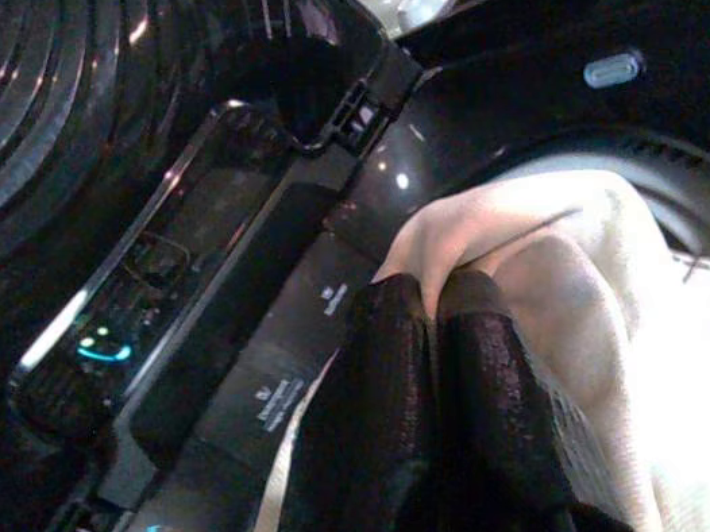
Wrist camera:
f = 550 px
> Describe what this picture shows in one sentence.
Two dark gripper fingers hold a pale cloth over the opening of a glossy black washing machine with lit indicators on its panel.
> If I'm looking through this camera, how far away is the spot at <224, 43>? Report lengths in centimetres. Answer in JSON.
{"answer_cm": 36.6}
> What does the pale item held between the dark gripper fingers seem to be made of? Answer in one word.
Fabric
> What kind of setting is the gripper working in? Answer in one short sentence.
It is working at the open top of a dark washing machine.
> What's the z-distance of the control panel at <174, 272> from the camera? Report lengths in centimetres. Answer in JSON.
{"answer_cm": 40.1}
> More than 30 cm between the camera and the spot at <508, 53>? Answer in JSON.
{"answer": true}
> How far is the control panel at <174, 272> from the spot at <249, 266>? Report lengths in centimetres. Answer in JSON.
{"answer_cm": 5.9}
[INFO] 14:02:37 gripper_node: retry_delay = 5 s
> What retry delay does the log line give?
The retry delay is 5 s.
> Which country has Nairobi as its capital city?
Kenya
